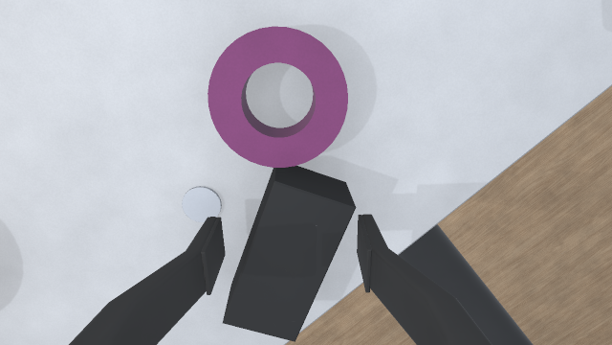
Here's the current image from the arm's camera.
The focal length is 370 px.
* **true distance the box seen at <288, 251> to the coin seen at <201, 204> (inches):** 2.2
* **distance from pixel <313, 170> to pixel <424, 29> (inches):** 3.3
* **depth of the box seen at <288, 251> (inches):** 6.7
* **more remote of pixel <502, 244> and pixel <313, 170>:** pixel <502, 244>
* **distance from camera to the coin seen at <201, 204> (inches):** 7.6
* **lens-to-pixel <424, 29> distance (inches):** 6.7
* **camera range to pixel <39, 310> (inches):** 8.4
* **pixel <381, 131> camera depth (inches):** 7.4
